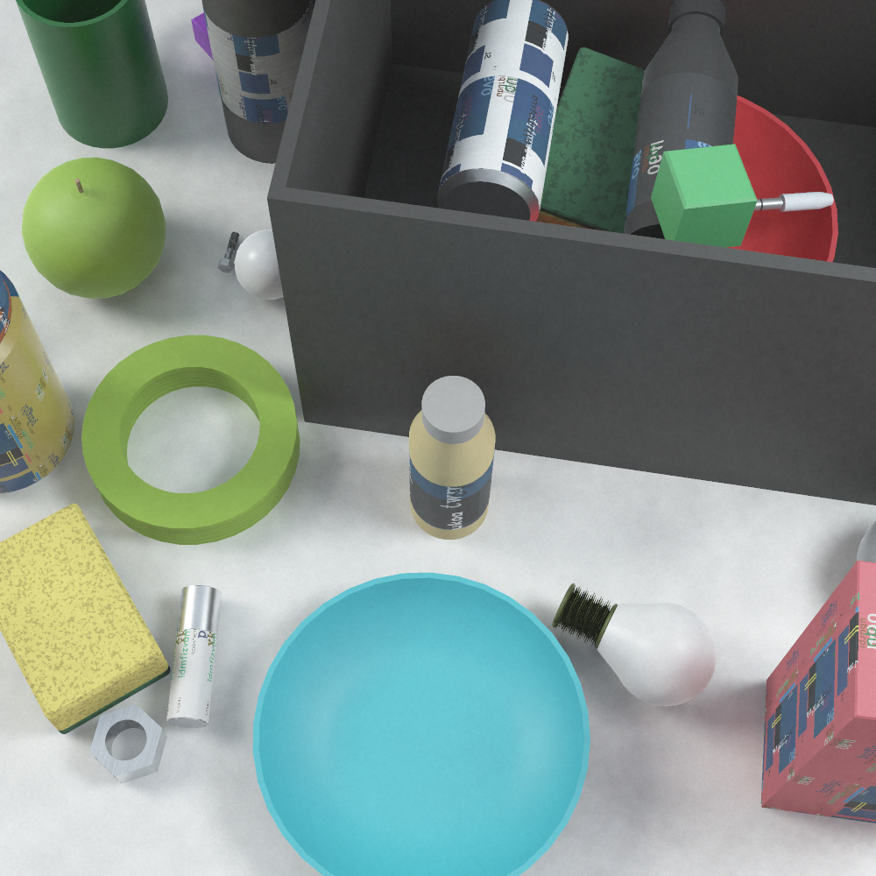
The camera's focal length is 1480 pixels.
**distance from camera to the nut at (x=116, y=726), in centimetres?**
74.5 cm

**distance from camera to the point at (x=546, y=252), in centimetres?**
63.6 cm

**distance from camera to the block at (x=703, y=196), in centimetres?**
68.4 cm

